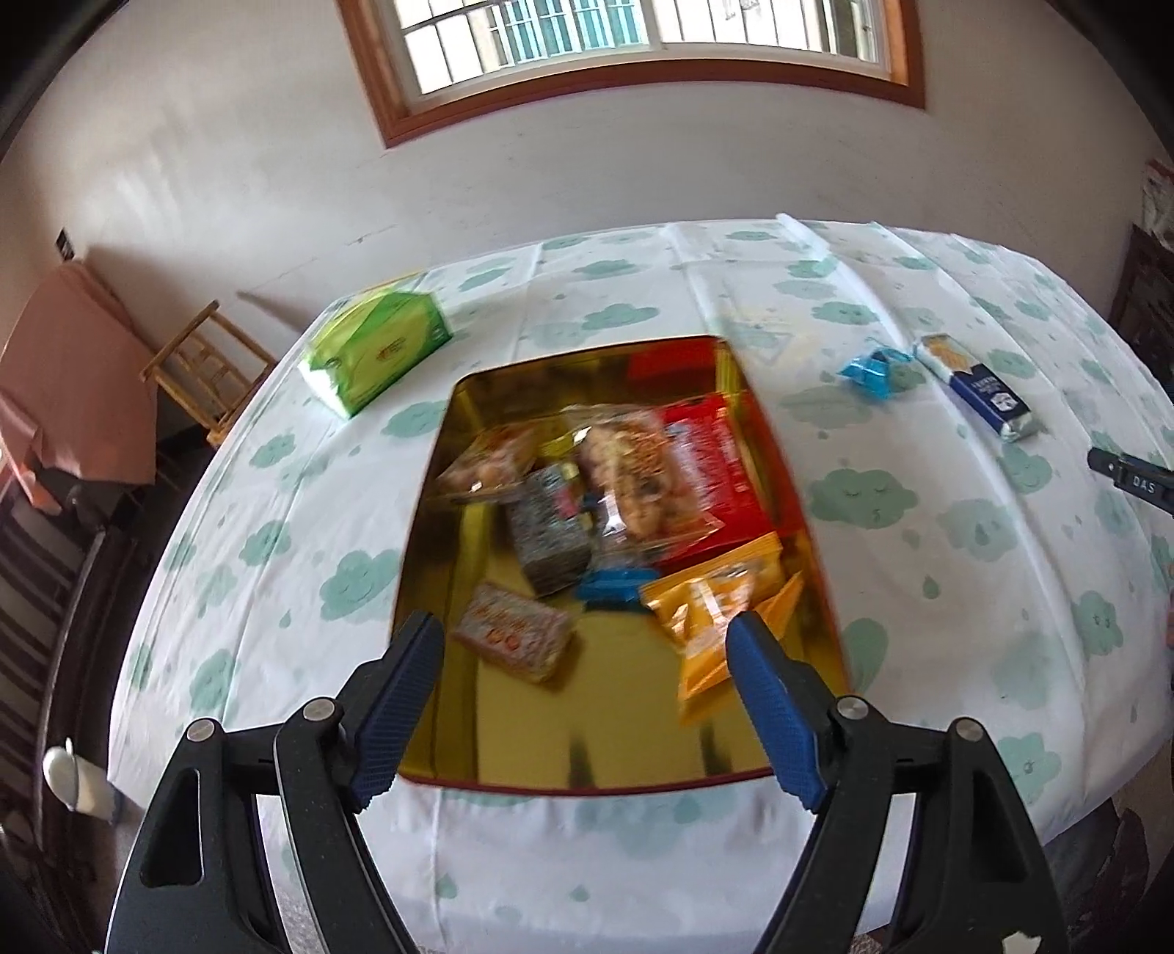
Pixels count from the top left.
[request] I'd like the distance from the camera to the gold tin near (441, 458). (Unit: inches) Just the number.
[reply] 9.5
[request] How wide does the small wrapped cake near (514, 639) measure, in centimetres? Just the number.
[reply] 3.4
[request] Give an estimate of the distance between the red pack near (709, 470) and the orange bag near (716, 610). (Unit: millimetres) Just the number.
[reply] 87
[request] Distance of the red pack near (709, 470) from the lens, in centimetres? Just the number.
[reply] 23.7
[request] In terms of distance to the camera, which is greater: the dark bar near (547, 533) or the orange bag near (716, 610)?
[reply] dark bar
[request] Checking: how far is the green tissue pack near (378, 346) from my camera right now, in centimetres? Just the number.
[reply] 36.4
